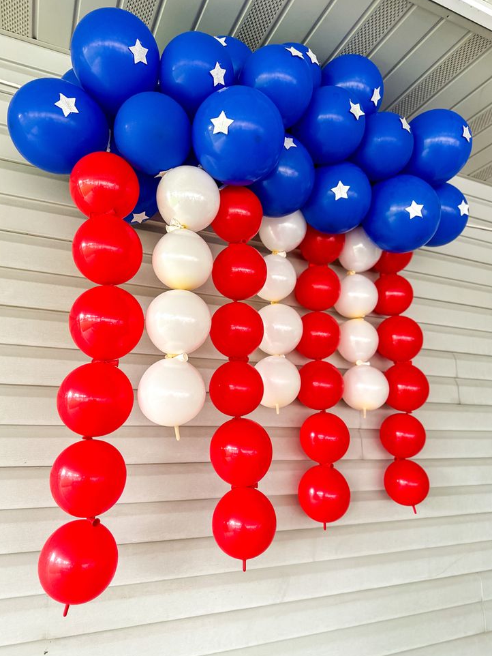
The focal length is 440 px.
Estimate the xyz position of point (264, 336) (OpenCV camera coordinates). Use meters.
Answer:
(0.06, 0.03, 1.51)

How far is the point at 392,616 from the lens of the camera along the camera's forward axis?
66.9 inches

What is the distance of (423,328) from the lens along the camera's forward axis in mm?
2131

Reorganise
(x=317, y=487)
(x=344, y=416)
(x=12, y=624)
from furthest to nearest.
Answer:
(x=344, y=416) > (x=317, y=487) > (x=12, y=624)

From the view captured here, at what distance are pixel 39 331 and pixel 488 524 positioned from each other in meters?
2.09

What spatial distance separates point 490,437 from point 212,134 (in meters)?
1.93

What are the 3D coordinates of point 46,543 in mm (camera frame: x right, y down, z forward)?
(-492, 533, 1081)

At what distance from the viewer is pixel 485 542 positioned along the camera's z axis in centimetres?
199

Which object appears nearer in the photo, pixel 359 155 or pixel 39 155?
pixel 39 155

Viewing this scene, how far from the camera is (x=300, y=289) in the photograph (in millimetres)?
1690

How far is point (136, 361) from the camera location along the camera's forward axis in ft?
4.79

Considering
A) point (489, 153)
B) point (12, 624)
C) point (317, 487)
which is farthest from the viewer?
point (489, 153)

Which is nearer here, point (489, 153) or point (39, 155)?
point (39, 155)

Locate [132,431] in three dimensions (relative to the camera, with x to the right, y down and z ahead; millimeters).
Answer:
(-365, 334, 1408)

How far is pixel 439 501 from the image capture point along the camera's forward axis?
1919 mm

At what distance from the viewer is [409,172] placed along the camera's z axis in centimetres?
168

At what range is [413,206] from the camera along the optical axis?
5.00ft

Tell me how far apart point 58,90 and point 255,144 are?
557 millimetres

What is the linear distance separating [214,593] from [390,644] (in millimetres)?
779

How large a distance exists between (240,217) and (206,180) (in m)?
0.15

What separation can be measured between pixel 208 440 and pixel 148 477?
0.75 feet

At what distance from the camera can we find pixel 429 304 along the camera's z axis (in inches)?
85.4

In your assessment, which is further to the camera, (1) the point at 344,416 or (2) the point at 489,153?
(2) the point at 489,153
